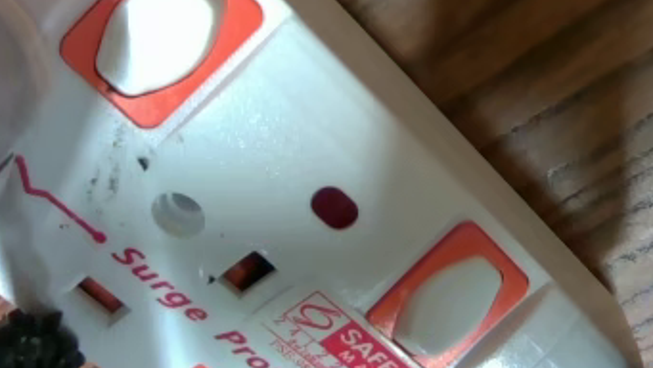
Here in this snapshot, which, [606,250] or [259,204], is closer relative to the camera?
[259,204]

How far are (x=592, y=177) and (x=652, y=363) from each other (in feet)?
0.152

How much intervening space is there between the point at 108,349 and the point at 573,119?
3.25 inches

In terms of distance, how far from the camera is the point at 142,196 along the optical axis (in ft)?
0.280

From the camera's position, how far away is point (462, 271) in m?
0.089

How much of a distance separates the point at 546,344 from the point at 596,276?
0.026 metres

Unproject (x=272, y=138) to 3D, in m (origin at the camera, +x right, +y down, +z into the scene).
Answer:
(-0.007, -0.006, 0.080)

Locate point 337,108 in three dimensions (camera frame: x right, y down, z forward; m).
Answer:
(0.002, -0.010, 0.079)

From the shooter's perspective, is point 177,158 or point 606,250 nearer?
point 177,158

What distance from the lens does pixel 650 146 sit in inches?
3.83

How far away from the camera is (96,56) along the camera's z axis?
7.6 cm

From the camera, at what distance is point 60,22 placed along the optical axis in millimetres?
74

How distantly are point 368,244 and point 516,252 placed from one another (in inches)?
0.86

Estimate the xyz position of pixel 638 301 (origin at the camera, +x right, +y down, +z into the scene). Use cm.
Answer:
(5.8, 2.2, 11.4)

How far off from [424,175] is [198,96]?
0.102 ft

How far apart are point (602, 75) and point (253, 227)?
57 millimetres

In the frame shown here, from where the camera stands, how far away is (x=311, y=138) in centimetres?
8.0

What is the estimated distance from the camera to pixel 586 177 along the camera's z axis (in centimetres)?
10.2

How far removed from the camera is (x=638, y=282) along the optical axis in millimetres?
112

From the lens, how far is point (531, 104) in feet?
0.317
